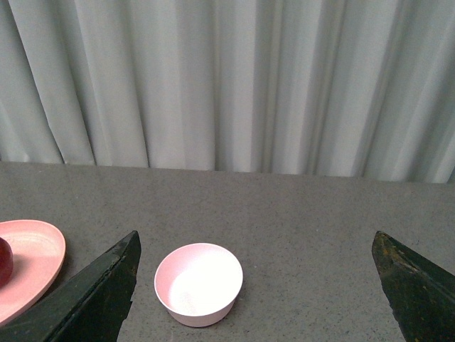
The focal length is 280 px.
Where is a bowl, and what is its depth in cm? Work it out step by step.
Position in the image: (200, 284)
Edge pixels: (169, 312), (229, 252)
Size in pixels = sqrt((229 - 169)^2 + (312 - 252)^2) = 85 px
Actual size: about 12.0 cm
Depth = focal length * actual size / size in pixels = 280 * 12.0 / 85 = 39.5 cm
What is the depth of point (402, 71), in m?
0.63
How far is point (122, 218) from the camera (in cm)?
57.1
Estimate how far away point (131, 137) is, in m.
0.70
